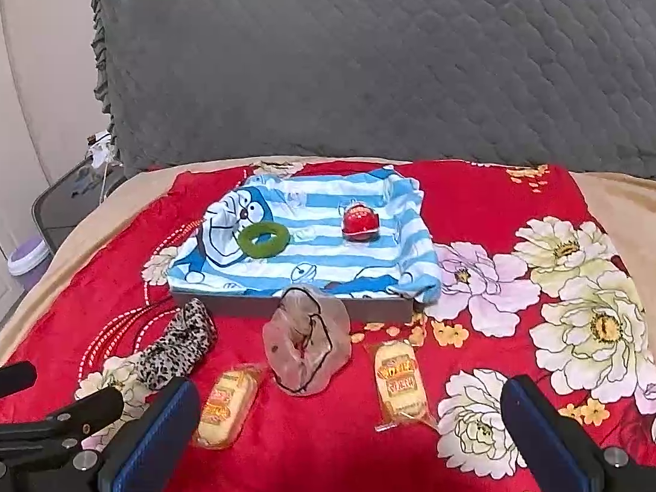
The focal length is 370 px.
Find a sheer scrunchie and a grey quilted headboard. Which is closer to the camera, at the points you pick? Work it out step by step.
Sheer scrunchie: pixel (305, 340), depth ≈ 35.8 cm
Grey quilted headboard: pixel (417, 50), depth ≈ 64.2 cm
Compare the depths: 35.8 < 64.2
Answer: sheer scrunchie
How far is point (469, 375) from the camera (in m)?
0.326
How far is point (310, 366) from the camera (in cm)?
33.2
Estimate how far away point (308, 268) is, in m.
0.482
